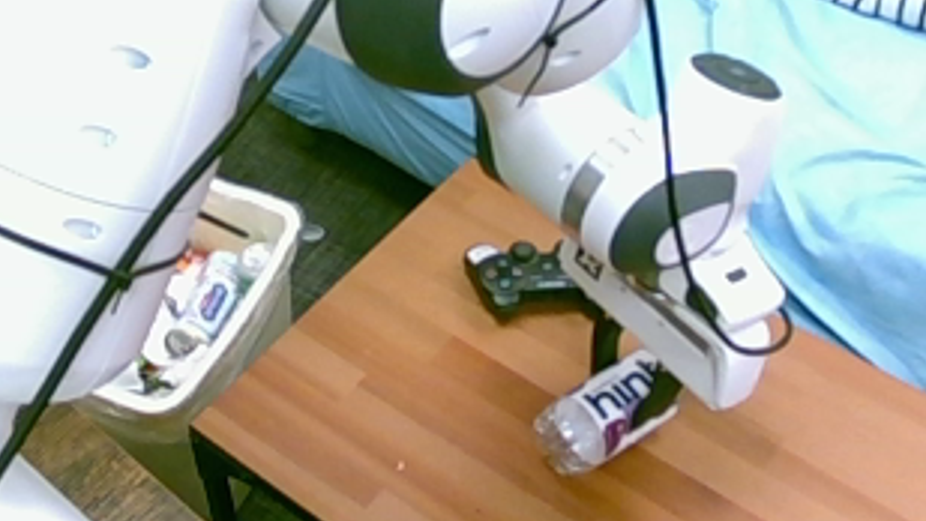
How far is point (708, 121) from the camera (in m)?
0.78
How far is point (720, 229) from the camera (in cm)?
80.5
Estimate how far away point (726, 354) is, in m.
0.86
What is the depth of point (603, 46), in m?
0.58
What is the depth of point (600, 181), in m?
0.78
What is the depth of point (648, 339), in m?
0.94
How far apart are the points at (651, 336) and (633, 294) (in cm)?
3.7
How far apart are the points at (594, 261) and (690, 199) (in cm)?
22.2
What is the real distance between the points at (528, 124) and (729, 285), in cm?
20.0
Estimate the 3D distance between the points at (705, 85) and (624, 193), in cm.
10.1
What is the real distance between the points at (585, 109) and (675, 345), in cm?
22.6
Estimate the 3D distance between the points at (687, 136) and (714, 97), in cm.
3.6
